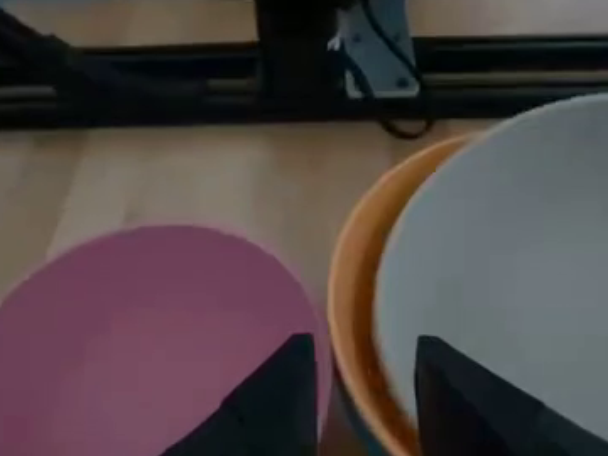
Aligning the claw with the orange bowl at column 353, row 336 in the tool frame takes 7mm right and 41mm down.
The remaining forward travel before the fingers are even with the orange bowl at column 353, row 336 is 84mm.
